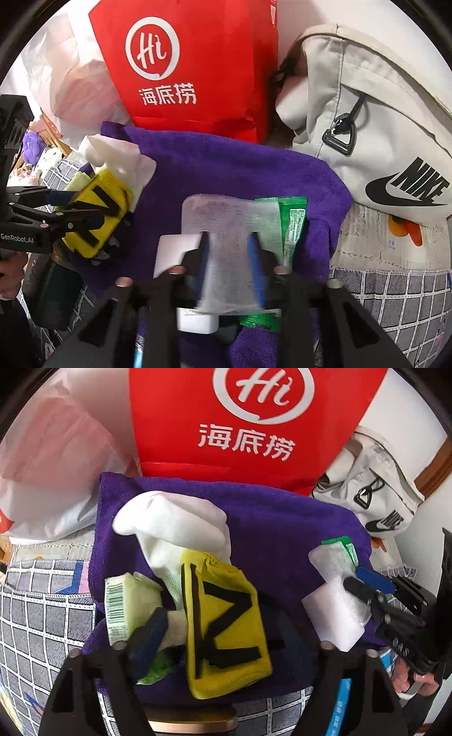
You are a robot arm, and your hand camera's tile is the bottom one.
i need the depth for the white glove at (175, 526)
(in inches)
3.6 inches
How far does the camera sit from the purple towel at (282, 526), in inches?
8.4 inches
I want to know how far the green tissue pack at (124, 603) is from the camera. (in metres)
0.095 metres
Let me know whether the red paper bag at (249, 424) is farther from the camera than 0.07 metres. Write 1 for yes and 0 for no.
1
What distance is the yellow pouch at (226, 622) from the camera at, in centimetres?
11.9 centimetres
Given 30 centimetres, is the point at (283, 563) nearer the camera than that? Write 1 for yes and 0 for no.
1
